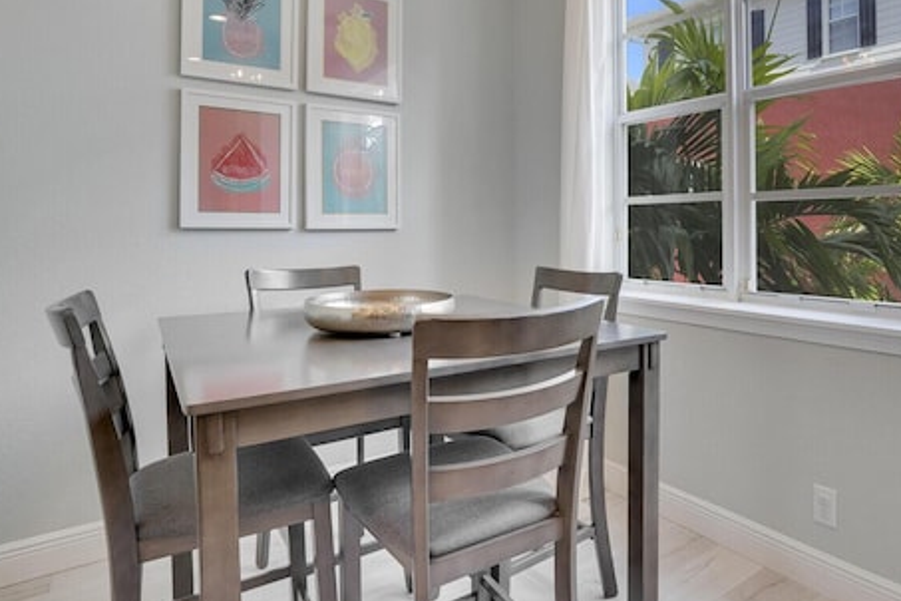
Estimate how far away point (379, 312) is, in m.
1.54
